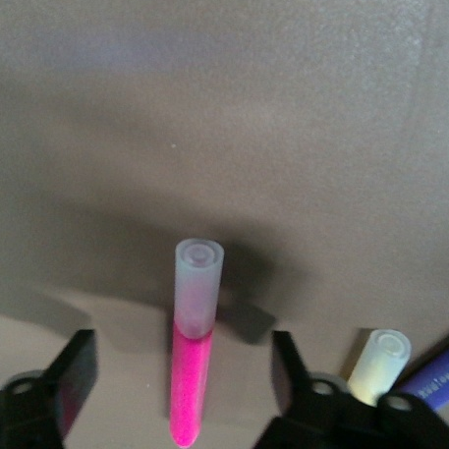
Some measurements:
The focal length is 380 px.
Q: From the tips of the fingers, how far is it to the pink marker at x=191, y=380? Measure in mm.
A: roughly 9 millimetres
